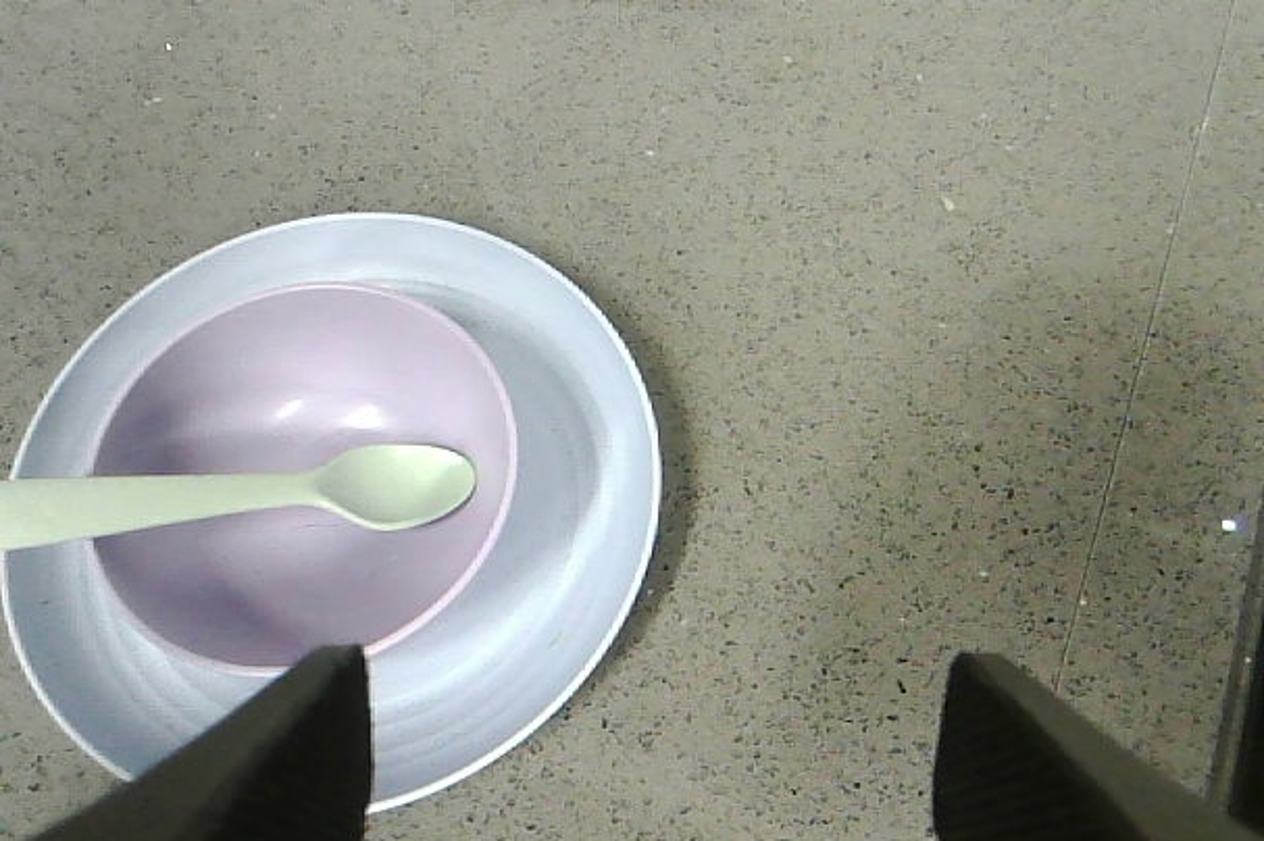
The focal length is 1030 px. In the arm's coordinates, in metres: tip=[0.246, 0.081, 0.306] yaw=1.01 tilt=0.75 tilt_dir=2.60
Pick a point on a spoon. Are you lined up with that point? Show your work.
Spoon: pixel (388, 488)
Spot straight below the gripper: (660, 822)
Error right in the image ≈ -0.095 m
Error up in the image ≈ 0.108 m
Image right, in the arm's axes = (cos(yaw), sin(yaw)) = (cos(1.01), sin(1.01)) = (0.532, 0.847)
Image up, in the arm's axes = (-sin(yaw), cos(yaw)) = (-0.847, 0.532)
Move = error right × image right + error up × image up = -0.095 × (0.532, 0.847) + 0.108 × (-0.847, 0.532) = (-0.142, -0.023) m
Target = tip + move = (0.246, 0.081) + (-0.142, -0.023) = (0.104, 0.058) m
Distance to move = √((-0.142)² + (-0.023)²) = 0.144 m
Lined up (within 0.02 m)? 0.144 ≥ 0.02, so no
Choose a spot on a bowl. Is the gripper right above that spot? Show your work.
Bowl: pixel (305, 373)
Spot straight below the gripper: (660, 822)
Error right in the image ≈ -0.129 m
Error up in the image ≈ 0.151 m
Image right, in the arm's axes = (cos(yaw), sin(yaw)) = (cos(1.01), sin(1.01)) = (0.532, 0.847)
Image up, in the arm's axes = (-sin(yaw), cos(yaw)) = (-0.847, 0.532)
Move = error right × image right + error up × image up = -0.129 × (0.532, 0.847) + 0.151 × (-0.847, 0.532) = (-0.197, -0.029) m
Target = tip + move = (0.246, 0.081) + (-0.197, -0.029) = (0.049, 0.052) m
Distance to move = √((-0.197)² + (-0.029)²) = 0.199 m
Lined up (within 0.02 m)? 0.199 ≥ 0.02, so no
